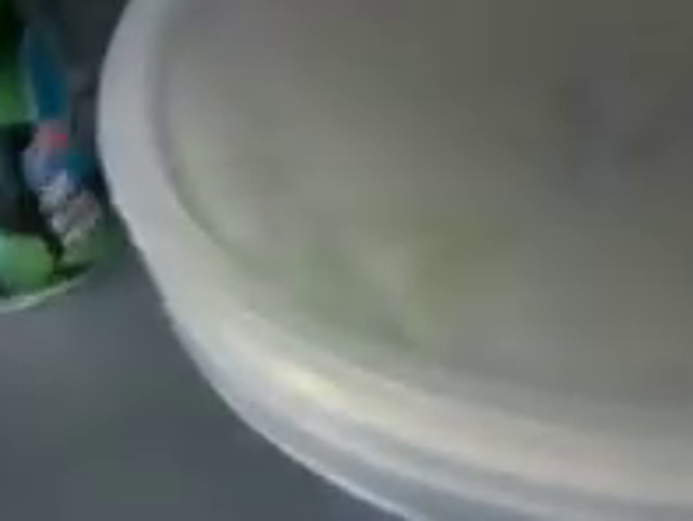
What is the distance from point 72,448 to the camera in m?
0.356

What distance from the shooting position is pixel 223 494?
1.082ft

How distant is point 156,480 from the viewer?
0.340 m

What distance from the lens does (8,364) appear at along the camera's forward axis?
38.9 centimetres

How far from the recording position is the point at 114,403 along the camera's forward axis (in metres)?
0.366

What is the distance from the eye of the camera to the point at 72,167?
0.392 metres
